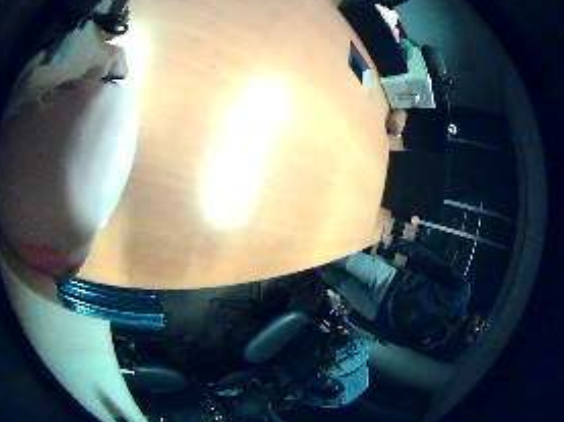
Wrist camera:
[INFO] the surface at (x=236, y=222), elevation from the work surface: 0.0 centimetres
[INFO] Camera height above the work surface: 19.8 centimetres
